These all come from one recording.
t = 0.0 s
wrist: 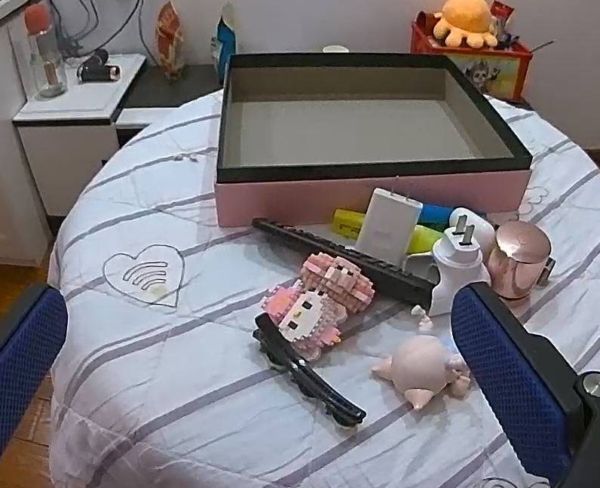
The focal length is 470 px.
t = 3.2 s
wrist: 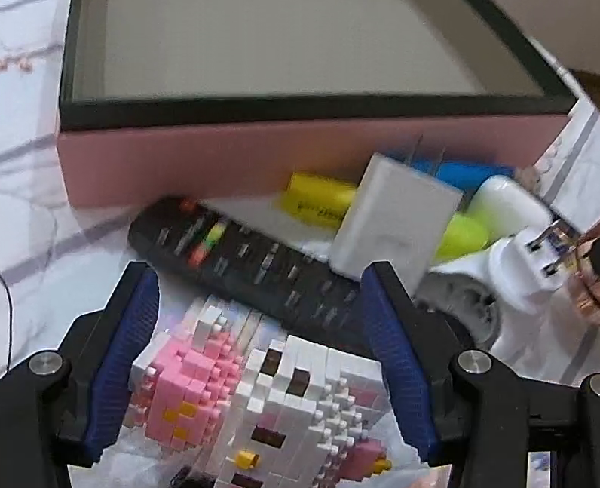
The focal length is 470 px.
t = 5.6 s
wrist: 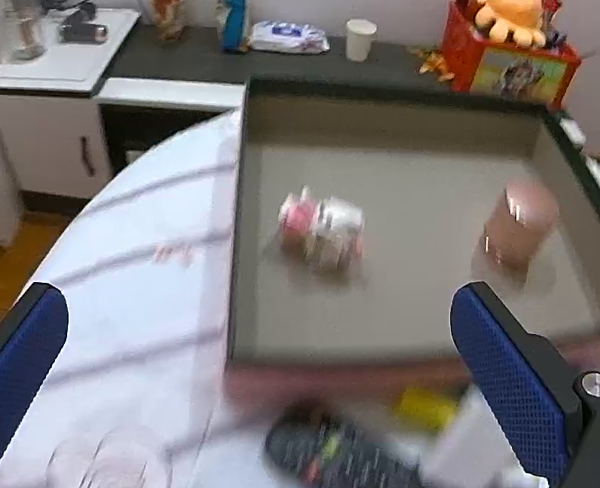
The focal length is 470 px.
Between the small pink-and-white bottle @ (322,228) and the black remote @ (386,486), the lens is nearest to the black remote.
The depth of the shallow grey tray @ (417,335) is 11.3 inches.
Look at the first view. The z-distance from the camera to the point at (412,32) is 52.1 inches.
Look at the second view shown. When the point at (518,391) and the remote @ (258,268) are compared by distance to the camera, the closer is the point at (518,391).
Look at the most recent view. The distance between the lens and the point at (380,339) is 11.2 inches.
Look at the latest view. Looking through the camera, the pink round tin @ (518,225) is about 11.5 inches away.
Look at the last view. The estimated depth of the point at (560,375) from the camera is 3.1 inches.
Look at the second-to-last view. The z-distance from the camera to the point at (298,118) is 7.2 inches.
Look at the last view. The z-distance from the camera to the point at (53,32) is 38.8 inches.
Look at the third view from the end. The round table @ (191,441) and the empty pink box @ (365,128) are 15.0 inches apart.
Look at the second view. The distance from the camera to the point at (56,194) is 7.3 inches.
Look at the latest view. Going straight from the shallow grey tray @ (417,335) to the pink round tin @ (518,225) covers 3.9 inches.
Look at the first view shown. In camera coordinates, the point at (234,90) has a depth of 21.4 inches.
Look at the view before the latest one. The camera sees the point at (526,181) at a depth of 10.9 inches.
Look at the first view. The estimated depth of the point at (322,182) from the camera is 14.7 inches.
